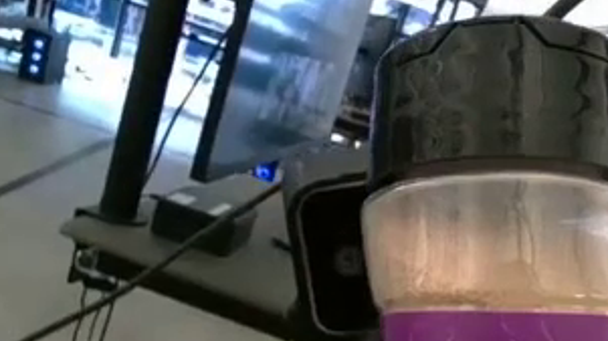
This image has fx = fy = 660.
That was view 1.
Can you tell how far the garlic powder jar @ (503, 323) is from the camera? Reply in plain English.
I'd say 81 mm.
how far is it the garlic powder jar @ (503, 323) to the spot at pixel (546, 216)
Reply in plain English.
roughly 15 mm
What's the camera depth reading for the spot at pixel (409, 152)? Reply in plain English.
About 93 mm.
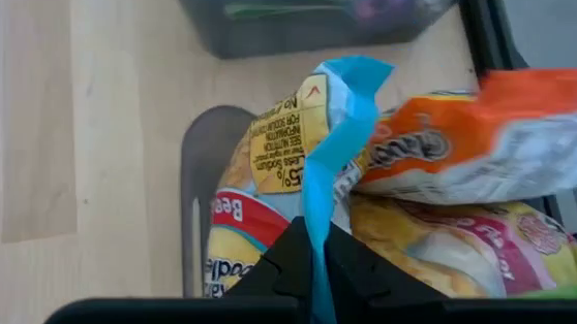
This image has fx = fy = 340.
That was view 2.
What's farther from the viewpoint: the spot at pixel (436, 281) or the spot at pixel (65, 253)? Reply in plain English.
The spot at pixel (65, 253), I'd say.
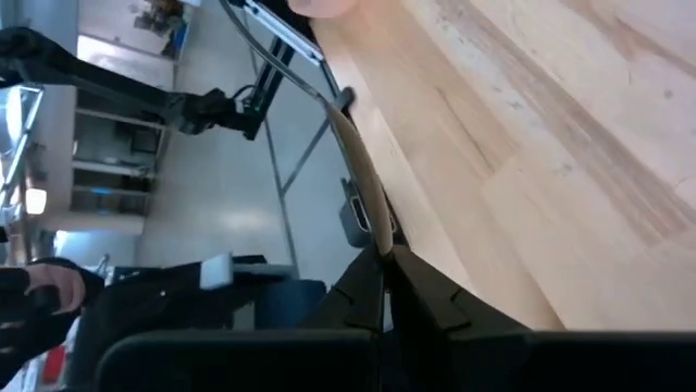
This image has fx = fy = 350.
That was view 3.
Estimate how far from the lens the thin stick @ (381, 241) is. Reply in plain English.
Maybe 99 mm.
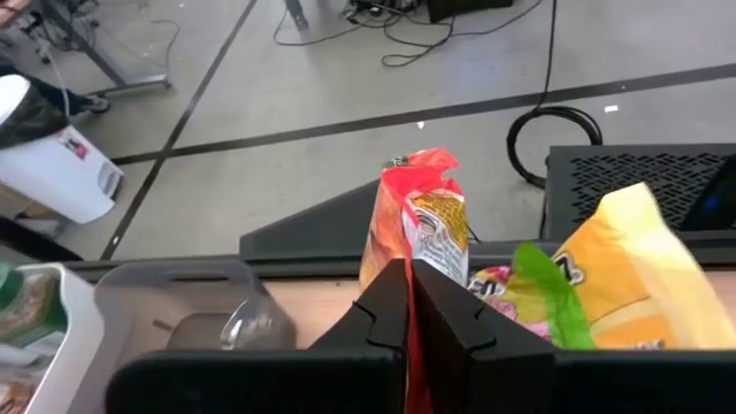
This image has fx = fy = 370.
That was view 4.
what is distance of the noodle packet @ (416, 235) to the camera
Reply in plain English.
It's roughly 107 mm from the lens.
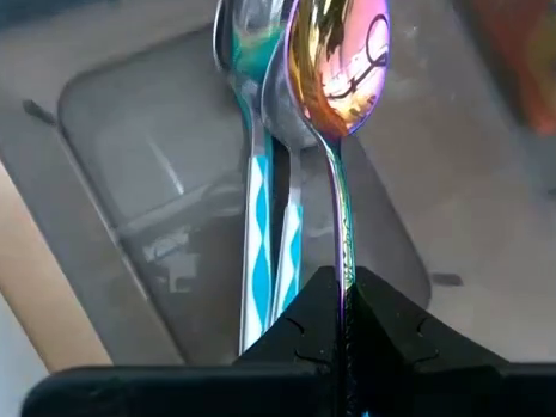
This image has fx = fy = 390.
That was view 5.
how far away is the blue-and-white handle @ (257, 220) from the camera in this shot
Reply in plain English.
I'd say 157 mm.
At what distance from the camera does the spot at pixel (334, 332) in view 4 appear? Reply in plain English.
It's 63 mm away.
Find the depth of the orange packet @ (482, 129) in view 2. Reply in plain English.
The camera is 102 mm from the orange packet @ (482, 129) in view 2.
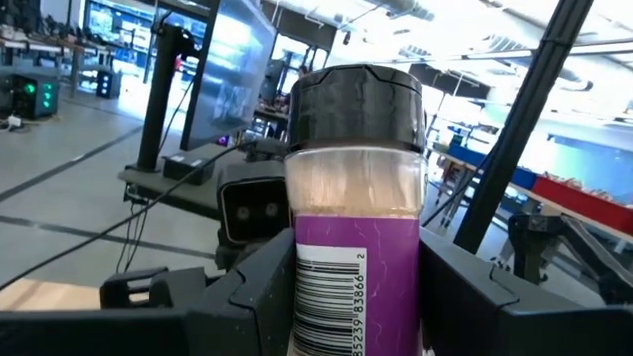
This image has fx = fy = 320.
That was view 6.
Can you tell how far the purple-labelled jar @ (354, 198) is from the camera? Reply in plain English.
87 mm or so.
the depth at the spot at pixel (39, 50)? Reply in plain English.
Somewhere near 3950 mm.
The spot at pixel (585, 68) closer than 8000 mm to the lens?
Yes
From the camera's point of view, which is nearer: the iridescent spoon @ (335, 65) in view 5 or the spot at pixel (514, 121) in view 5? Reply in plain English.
That would be the iridescent spoon @ (335, 65) in view 5.
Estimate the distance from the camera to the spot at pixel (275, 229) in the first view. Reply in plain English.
Roughly 1074 mm.
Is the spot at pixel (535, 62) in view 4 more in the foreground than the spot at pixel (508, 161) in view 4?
No
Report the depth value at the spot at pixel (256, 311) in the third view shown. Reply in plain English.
The camera is 1485 mm from the spot at pixel (256, 311) in the third view shown.
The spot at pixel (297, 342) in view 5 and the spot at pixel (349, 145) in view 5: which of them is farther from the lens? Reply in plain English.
The spot at pixel (349, 145) in view 5.
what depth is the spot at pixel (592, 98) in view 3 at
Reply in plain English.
It's 225 mm away.
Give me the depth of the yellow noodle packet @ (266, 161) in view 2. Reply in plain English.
121 mm.
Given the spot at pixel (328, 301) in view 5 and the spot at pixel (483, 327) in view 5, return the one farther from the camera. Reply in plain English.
The spot at pixel (483, 327) in view 5, I'd say.
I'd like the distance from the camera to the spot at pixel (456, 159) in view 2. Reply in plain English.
109 mm.
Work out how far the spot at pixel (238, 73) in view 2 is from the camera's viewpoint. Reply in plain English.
It's 252 mm away.
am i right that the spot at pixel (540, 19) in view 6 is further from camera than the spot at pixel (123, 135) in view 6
No
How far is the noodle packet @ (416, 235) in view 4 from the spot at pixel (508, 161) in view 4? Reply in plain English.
1385 mm
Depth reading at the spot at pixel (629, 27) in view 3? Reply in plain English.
Maybe 213 mm.
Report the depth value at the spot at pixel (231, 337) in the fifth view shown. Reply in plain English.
Depth: 172 mm.
